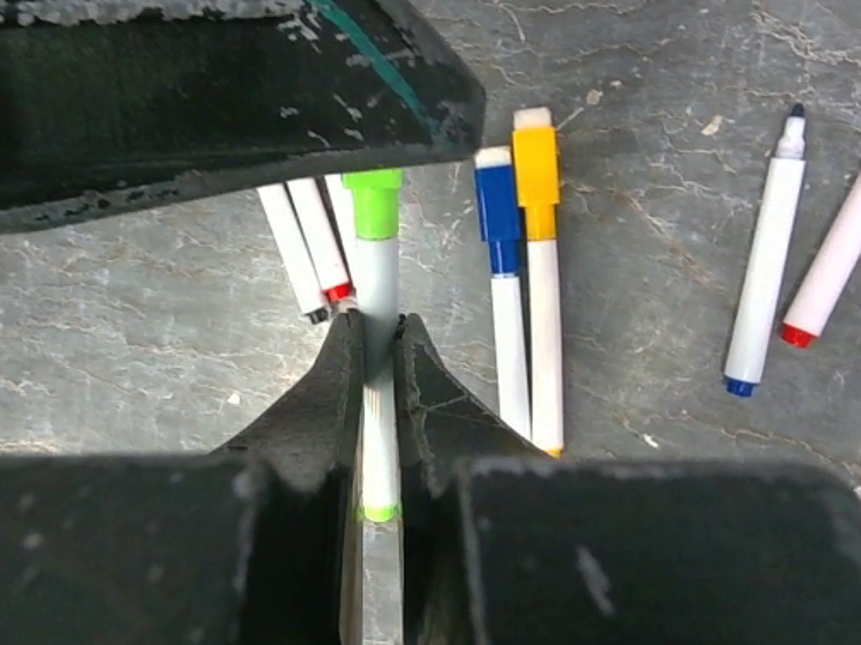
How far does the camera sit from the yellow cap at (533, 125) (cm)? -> 20.7 centimetres or so.
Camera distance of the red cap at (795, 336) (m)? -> Somewhere near 0.192 metres.
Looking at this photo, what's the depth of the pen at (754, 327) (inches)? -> 7.7 inches from the camera.
